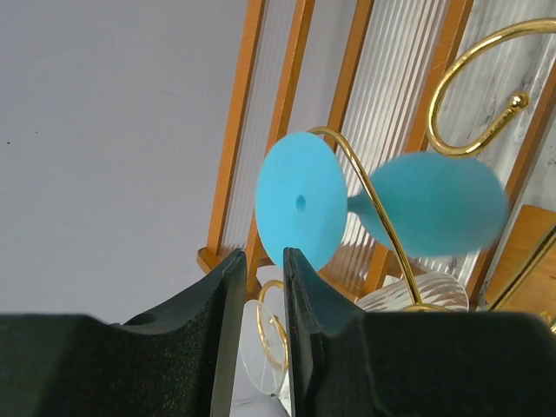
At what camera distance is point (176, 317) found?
0.07 metres

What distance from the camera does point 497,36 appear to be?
0.349 ft

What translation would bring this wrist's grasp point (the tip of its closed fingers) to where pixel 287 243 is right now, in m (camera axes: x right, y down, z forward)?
(0.011, -0.002, 0.040)

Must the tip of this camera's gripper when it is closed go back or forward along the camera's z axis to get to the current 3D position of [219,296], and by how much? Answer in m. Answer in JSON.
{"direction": "back", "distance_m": 0.058}

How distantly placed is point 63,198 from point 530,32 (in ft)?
1.61

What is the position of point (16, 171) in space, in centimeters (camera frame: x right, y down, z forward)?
(-31.4, -4.9, 39.9)

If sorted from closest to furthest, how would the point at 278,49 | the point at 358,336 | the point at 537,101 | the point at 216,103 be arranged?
the point at 358,336, the point at 278,49, the point at 537,101, the point at 216,103

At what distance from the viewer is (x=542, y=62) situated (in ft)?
1.24

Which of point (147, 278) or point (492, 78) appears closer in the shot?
point (492, 78)

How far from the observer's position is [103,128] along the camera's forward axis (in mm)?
430

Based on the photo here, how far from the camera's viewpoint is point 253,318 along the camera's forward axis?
242 mm

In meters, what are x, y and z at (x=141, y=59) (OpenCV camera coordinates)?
(-0.175, -0.192, 0.422)

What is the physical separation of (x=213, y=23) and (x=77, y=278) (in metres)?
0.40

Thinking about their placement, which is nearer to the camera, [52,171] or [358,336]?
[358,336]

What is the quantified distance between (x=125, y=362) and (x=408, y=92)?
0.56 m

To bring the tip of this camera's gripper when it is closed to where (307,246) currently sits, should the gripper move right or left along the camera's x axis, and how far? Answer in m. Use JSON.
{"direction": "right", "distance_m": 0.021}

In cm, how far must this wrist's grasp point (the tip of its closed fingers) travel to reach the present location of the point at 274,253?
4.9

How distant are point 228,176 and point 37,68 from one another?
24.7 centimetres

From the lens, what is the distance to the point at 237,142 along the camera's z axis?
35.6cm

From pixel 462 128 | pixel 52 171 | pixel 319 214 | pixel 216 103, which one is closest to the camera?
pixel 319 214

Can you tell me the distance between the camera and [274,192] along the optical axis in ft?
0.66

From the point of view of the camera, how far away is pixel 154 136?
46.6 cm

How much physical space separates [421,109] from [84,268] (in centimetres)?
48.0

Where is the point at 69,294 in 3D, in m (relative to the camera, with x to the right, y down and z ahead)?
(-0.305, 0.118, 0.486)

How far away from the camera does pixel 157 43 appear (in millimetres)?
425

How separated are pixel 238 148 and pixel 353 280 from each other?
0.646 feet

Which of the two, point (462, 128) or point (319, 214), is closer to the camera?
point (319, 214)
